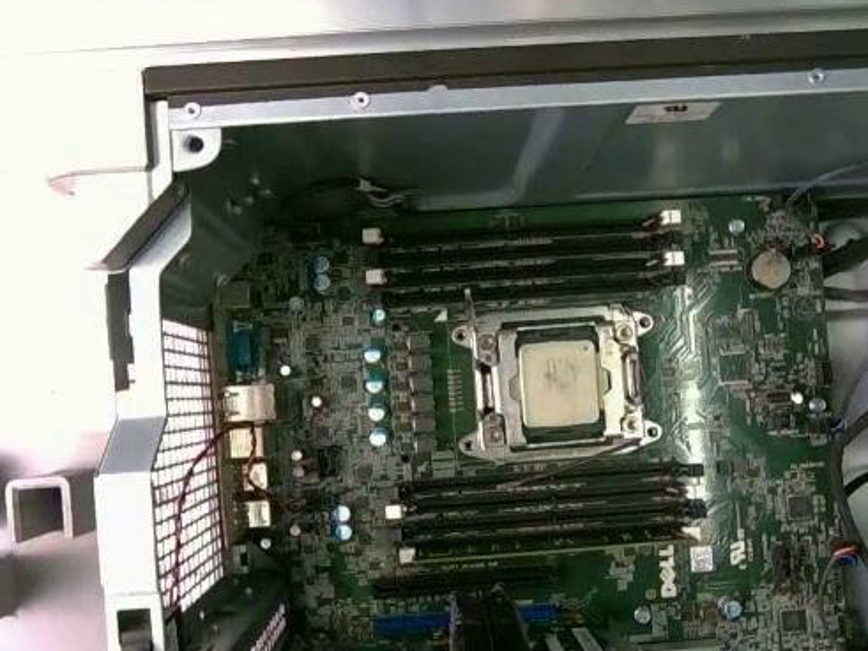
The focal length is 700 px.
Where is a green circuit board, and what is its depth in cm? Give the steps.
Pixel: (350, 314)
Endpoints: (266, 479), (824, 457)
Span in pixels = sqrt((824 - 266)^2 + (479 - 457)^2) = 558 px
Physical span: about 28.6 cm
Depth = focal length * physical span / span in pixels = 700 * 28.6 / 558 = 35.9 cm
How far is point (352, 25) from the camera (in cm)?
37.3
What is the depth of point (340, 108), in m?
0.206
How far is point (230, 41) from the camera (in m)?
0.371
